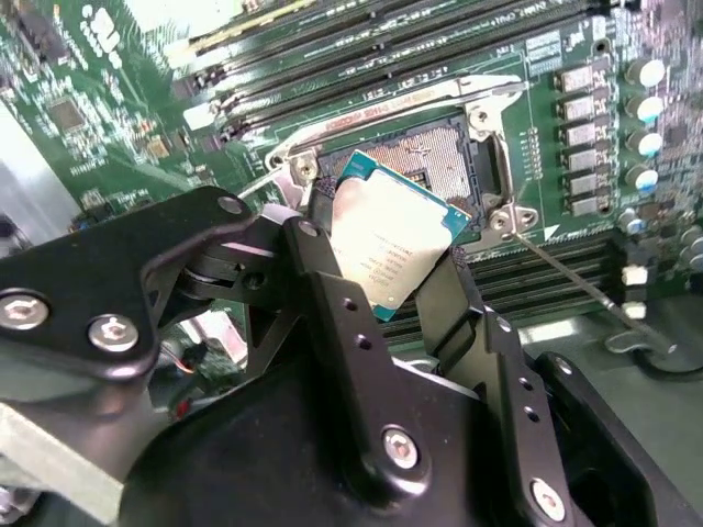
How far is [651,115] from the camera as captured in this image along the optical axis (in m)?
0.153

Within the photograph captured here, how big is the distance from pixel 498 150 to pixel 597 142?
0.124ft

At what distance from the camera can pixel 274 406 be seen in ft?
0.218

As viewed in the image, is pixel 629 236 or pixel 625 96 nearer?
pixel 625 96

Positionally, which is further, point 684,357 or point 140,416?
point 684,357

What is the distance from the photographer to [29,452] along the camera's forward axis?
0.056 m

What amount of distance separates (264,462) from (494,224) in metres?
0.150

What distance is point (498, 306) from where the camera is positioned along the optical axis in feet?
0.688

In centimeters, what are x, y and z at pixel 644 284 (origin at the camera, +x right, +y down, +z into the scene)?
(12.2, 1.0, 17.9)

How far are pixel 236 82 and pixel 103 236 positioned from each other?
101 millimetres

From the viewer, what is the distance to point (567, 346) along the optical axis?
0.690 feet

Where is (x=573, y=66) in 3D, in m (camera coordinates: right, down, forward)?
(0.078, -0.068, 0.150)

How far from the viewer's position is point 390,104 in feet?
0.531

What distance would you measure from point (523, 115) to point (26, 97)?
0.193 m

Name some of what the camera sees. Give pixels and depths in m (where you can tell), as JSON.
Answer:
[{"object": "cpu", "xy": [387, 233], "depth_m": 0.146}, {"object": "thin wire locking lever", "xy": [566, 273]}]

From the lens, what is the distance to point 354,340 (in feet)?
0.254

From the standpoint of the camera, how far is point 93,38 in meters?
0.156
